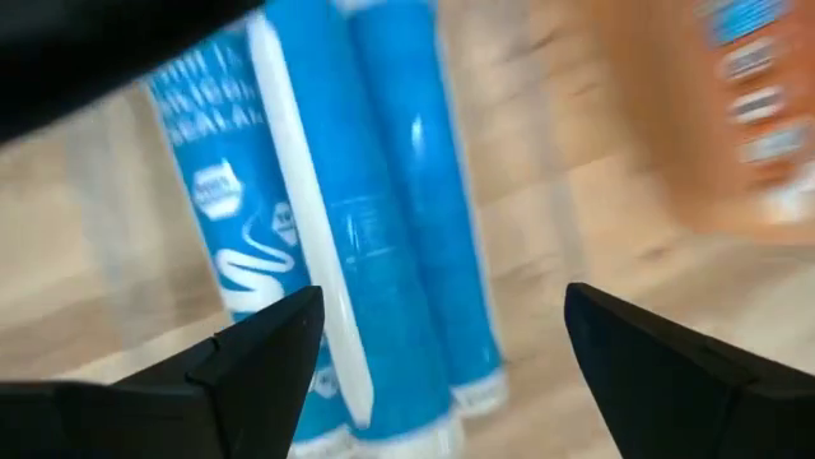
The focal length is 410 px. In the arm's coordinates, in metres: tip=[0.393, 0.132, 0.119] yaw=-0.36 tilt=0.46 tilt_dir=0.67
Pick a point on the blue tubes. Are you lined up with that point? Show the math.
Blue tubes: pixel (369, 218)
Spot straight below the gripper: (405, 290)
Error right in the picture ≈ -0.013 m
Error up in the picture ≈ 0.027 m
Picture right, in the arm's axes = (cos(yaw), sin(yaw)) = (cos(-0.36), sin(-0.36)) = (0.936, -0.352)
Picture up, in the arm's axes = (-sin(yaw), cos(yaw)) = (0.352, 0.936)
Move = error right × picture right + error up × picture up = -0.013 × (0.936, -0.352) + 0.027 × (0.352, 0.936) = (-0.003, 0.030) m
New position = tip + move = (0.393, 0.132) + (-0.003, 0.030) = (0.390, 0.162) m
Distance to move = √((-0.003)² + 0.030²) = 0.030 m
Lined up (within 0.02 m)? 0.030 ≥ 0.02, so no
